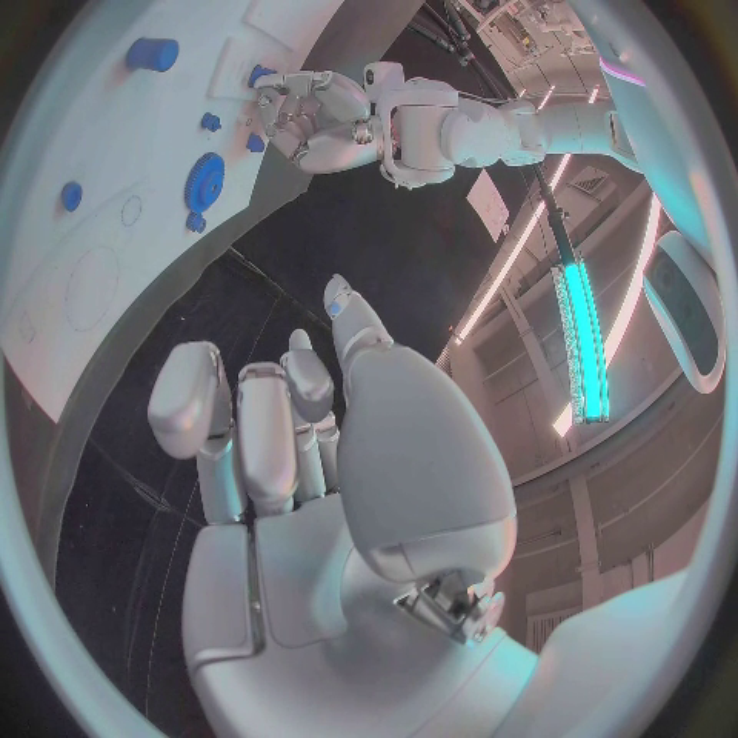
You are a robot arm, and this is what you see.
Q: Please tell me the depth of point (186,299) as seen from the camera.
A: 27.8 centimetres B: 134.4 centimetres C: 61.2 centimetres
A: C
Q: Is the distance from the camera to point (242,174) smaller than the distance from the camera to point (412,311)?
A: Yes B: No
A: A
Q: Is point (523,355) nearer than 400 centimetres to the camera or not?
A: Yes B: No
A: A
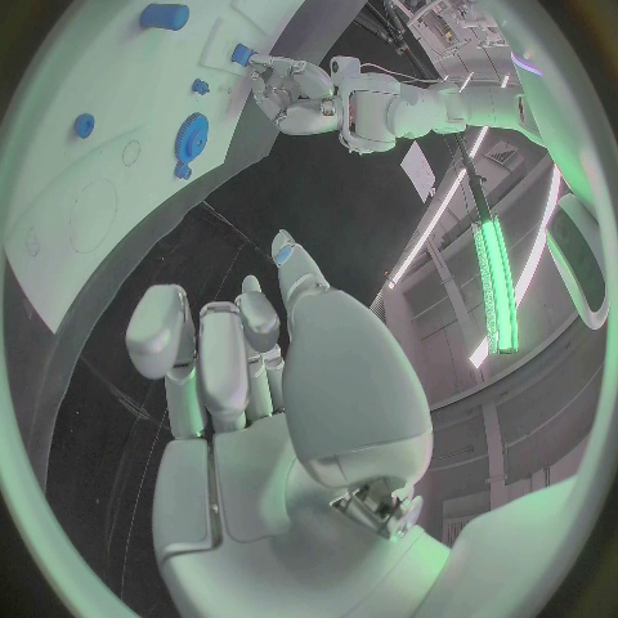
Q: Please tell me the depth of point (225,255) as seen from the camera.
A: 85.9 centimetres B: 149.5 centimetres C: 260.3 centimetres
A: A
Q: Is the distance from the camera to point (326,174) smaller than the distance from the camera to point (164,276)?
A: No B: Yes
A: A
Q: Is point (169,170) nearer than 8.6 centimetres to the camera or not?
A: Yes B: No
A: B
